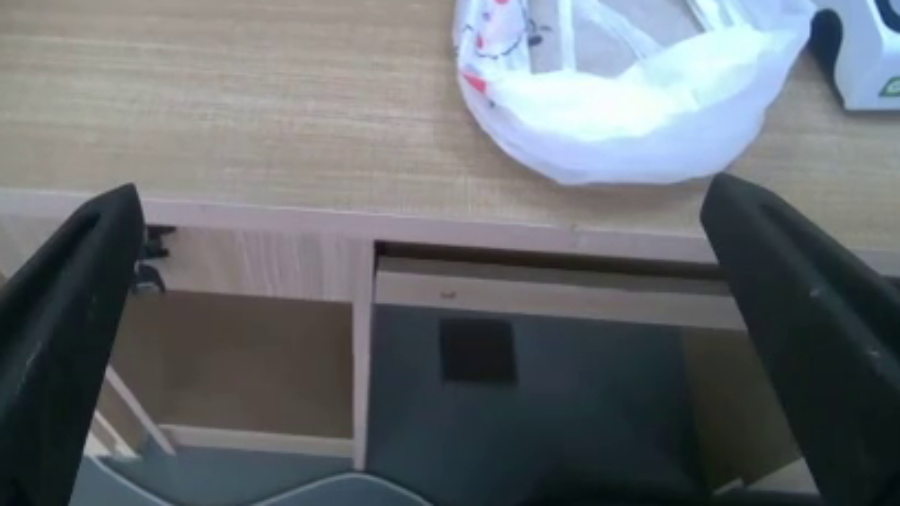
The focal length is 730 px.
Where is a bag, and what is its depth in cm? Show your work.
Pixel: (632, 9)
Endpoints: (458, 5), (813, 5)
Size in pixels = 813 - 458 = 355 px
Actual size ≈ 24.1 cm
Distance = focal length * actual size / size in pixels = 730 * 24.1 / 355 = 49.6 cm
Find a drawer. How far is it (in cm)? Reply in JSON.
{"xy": [223, 262], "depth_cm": 51.3}
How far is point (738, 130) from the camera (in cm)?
41.3
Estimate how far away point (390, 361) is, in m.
1.151
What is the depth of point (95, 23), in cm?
51.5
